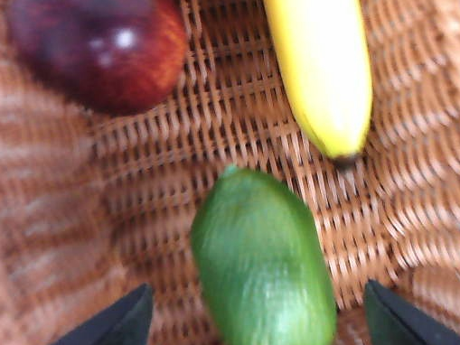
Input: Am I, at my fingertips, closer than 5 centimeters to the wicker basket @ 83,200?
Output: no
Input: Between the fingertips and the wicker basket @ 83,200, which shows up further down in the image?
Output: the fingertips
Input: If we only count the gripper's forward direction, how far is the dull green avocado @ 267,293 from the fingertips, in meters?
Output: about 0.02 meters
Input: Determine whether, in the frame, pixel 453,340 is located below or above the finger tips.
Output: below
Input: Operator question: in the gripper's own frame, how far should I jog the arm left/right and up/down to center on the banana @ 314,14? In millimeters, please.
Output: right: 21 millimeters, up: 81 millimeters
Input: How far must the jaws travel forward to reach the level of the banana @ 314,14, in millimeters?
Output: about 81 millimeters
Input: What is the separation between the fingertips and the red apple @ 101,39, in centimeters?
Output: about 11 centimeters
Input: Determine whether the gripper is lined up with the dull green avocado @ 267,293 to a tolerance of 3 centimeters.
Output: yes
